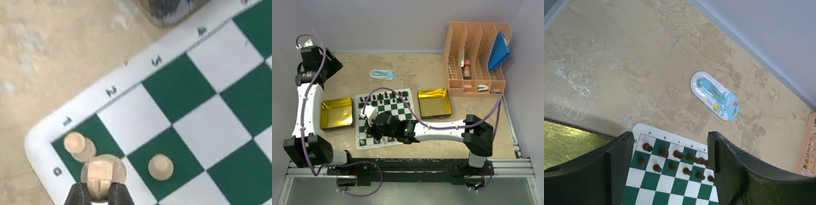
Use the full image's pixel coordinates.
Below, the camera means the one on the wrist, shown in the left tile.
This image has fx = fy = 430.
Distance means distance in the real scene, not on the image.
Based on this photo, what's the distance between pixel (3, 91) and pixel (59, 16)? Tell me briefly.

As the crow flies, pixel (3, 91) to pixel (59, 16) is 6.8 cm.

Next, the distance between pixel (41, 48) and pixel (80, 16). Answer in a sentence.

In the real scene, pixel (41, 48) and pixel (80, 16) are separated by 3.7 cm, point to point.

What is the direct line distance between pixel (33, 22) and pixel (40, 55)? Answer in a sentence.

Taking depth into account, pixel (33, 22) and pixel (40, 55) are 2.7 cm apart.

